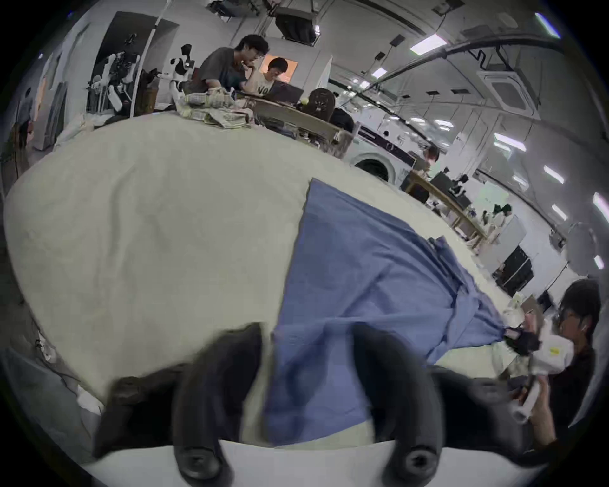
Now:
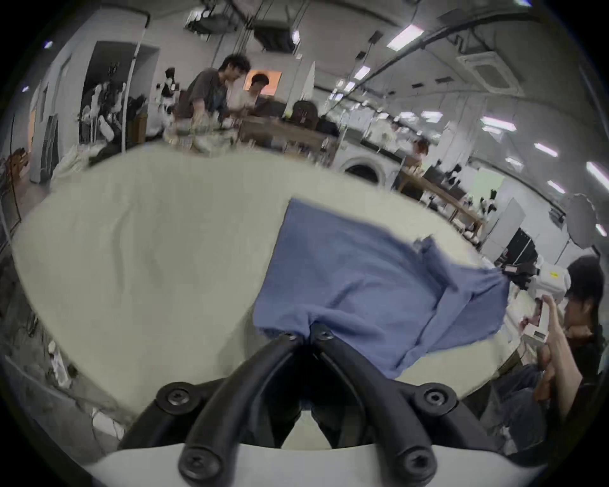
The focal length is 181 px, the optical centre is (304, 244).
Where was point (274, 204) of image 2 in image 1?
[293, 182]
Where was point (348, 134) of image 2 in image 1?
[361, 130]
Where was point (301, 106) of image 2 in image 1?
[319, 94]
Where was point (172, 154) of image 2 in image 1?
[184, 122]
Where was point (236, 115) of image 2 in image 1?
[249, 97]
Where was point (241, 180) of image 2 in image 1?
[257, 156]
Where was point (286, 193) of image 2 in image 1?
[304, 175]
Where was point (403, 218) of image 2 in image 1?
[415, 218]
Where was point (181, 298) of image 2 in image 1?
[186, 274]
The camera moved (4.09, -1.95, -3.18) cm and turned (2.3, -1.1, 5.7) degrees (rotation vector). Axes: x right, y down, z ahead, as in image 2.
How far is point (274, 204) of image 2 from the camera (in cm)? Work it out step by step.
In image 1: (293, 182)
Lens distortion: small
With the camera's turn undone = (293, 182) rotated by (-2.3, 1.1, -5.7) degrees = (291, 191)
Shift in x = 291 − 274 = 17 px
Pixels from centre = 291 − 304 = -13 px
Depth = (focal length × move right − pixels from centre × move ahead) / shift = (181 × 4.09 − (-13) × (-3.18)) / 17 = (740.29 − 41.34) / 17 = 698.95 / 17 = 41.1 cm
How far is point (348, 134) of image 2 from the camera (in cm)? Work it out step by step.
In image 1: (361, 130)
Lens distortion: too large to triangulate
Depth by eye ≈ 123.7 cm
